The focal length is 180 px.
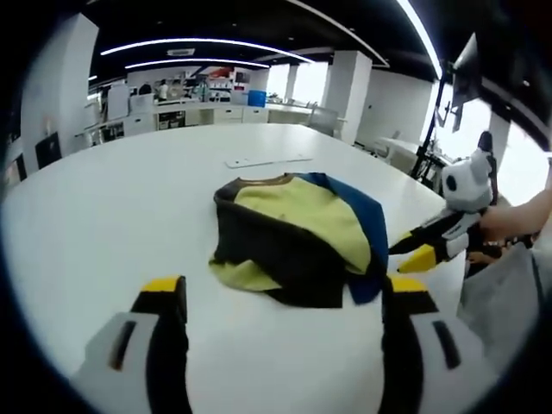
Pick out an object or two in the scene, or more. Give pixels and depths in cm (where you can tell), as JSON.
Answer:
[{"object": "round white table", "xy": [113, 207]}, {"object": "thin pale strip", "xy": [266, 159], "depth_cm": 52.9}, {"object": "crumpled garment", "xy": [293, 237], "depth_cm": 20.0}]

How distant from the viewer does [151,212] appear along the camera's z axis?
10.33 inches

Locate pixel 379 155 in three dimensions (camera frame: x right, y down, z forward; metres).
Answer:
(1.694, -0.848, 2.842)

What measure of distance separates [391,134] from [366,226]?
5223 mm

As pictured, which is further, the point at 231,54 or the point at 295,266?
the point at 231,54

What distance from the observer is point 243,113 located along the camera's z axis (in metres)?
2.162

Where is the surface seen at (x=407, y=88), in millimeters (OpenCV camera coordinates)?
(3352, -3106, 3329)

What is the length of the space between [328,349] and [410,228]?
338mm

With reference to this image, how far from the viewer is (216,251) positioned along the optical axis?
0.692ft

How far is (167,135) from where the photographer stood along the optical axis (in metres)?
0.648

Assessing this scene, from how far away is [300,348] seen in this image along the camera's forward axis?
14.1 centimetres

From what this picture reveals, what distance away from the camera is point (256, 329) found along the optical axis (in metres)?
0.154

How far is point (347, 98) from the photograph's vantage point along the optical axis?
3.717 metres

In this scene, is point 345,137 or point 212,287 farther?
point 345,137

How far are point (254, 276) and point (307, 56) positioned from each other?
6.750 metres

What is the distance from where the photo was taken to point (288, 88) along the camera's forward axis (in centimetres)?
600.4

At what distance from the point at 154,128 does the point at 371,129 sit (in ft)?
17.121
